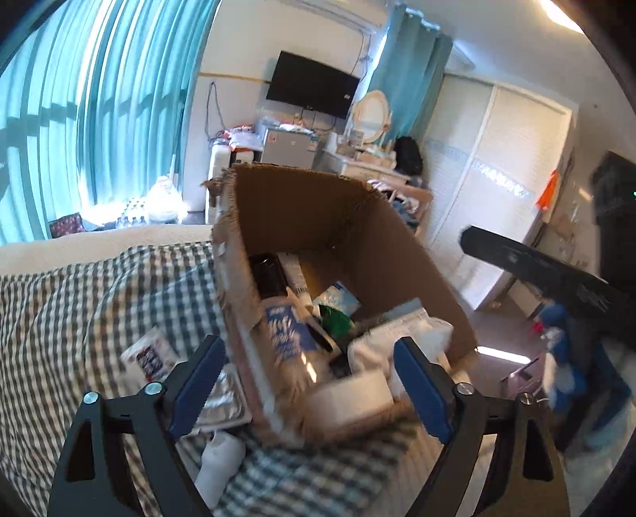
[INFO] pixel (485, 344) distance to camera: 59.2 in
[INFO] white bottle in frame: Yes
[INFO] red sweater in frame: No
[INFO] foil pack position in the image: (222, 401)
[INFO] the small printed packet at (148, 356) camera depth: 9.5 in
